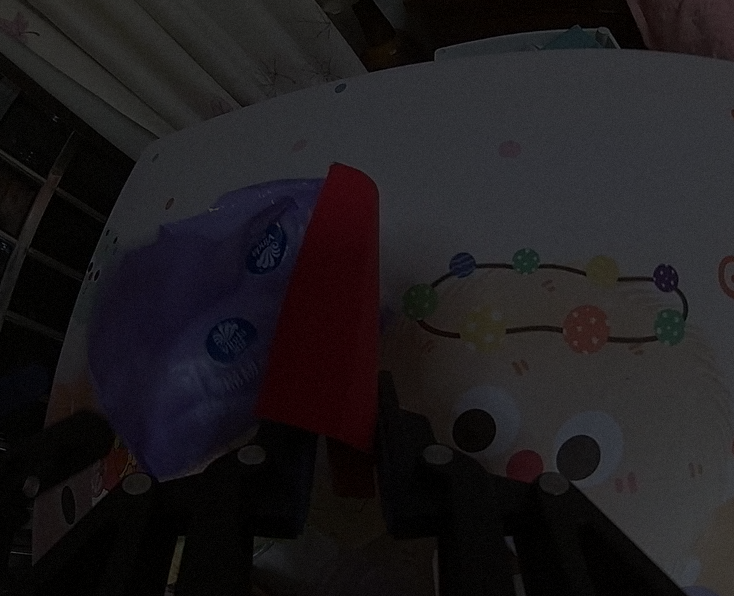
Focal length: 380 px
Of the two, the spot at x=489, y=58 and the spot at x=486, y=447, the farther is the spot at x=489, y=58.
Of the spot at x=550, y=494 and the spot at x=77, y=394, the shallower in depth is the spot at x=550, y=494.
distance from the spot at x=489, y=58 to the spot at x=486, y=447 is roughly 25.9 cm
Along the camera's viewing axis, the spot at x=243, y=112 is 35.9 cm out.
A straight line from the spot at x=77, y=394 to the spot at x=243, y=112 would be 35.8 cm long.
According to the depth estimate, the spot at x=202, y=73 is 50.6 cm from the camera.
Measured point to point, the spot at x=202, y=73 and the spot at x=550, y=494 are 67.0 cm apart.
